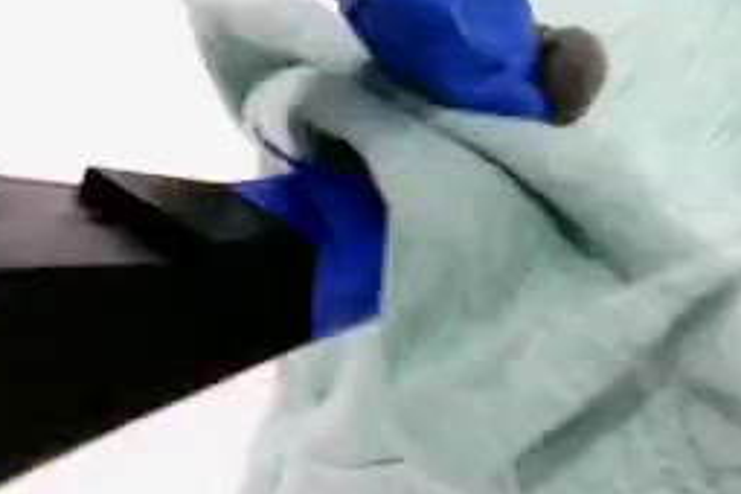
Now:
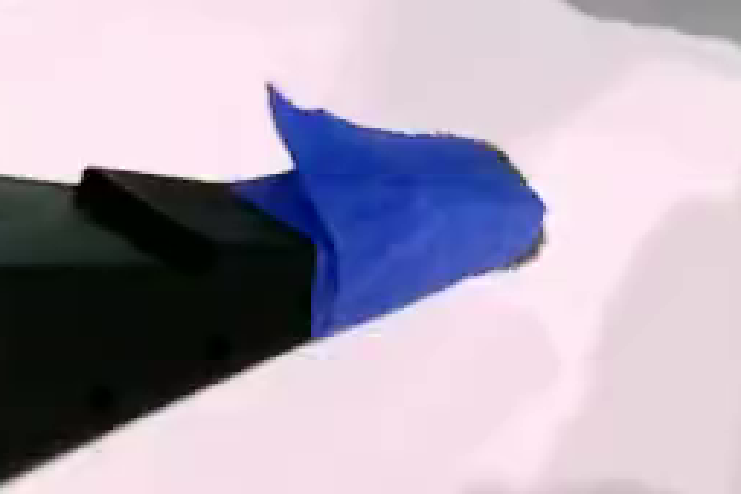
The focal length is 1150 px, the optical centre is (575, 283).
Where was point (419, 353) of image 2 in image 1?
out of view
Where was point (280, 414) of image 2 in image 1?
out of view
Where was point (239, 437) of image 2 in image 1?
out of view
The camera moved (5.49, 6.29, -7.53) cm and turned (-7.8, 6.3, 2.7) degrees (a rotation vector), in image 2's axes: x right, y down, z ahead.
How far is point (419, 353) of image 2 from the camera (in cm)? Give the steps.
In image 1: out of view, so can't triangulate
Estimated depth ≈ 17.1 cm
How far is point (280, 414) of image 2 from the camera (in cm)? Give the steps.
In image 1: out of view, so can't triangulate
Estimated depth ≈ 18.7 cm
